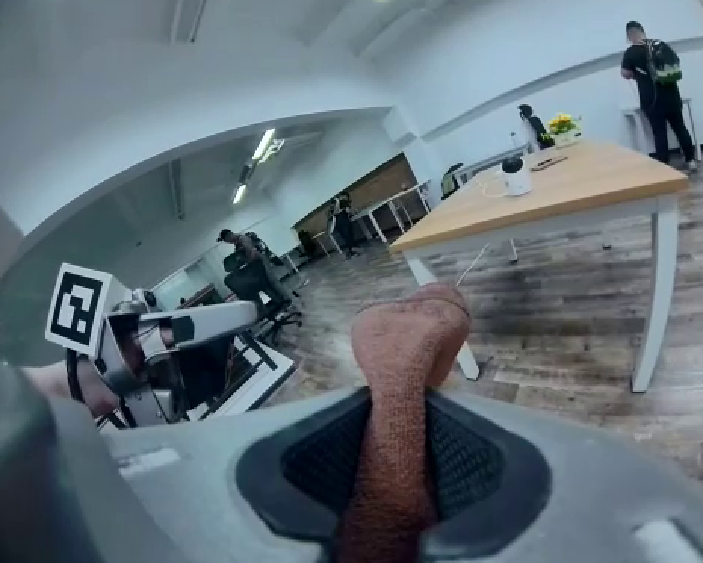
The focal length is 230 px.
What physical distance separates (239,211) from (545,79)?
701.6cm

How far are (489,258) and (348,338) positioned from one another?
1.42 meters

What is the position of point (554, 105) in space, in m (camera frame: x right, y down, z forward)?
(2.511, -2.345, 1.766)

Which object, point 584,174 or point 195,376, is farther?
point 584,174

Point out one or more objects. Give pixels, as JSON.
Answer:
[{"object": "cloth", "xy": [401, 489]}]

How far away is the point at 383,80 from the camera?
9.879ft

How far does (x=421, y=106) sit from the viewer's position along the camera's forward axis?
297.5 centimetres

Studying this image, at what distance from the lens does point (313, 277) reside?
521.4 centimetres

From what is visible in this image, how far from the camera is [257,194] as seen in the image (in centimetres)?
631.7

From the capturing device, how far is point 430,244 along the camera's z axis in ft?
2.09

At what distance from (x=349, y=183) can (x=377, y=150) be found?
1.09 metres

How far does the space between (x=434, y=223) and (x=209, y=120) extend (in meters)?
2.27

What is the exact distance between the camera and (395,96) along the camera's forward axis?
311.8 centimetres

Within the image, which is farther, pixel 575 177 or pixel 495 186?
pixel 495 186

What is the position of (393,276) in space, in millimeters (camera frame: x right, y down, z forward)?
(492, -61, 2649)

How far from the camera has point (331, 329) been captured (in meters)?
2.31

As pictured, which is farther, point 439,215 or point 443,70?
point 443,70

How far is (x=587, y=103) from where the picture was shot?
143.9 centimetres
